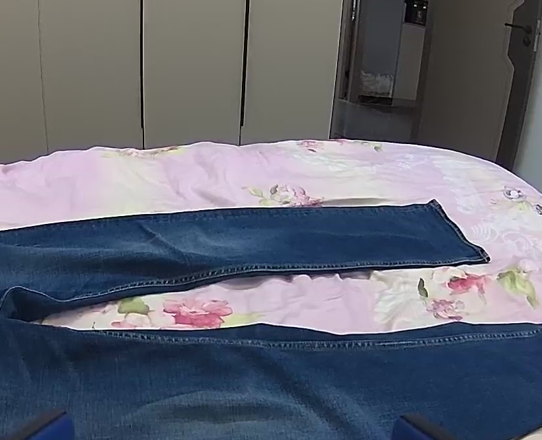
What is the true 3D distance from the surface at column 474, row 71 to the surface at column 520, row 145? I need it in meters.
0.489 m
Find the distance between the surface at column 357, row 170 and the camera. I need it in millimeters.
1009 mm
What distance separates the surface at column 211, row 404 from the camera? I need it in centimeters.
42.2 cm
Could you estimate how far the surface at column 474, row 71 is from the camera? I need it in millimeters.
2578 mm
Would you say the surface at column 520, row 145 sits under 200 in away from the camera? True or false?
true
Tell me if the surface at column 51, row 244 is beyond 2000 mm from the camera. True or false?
false
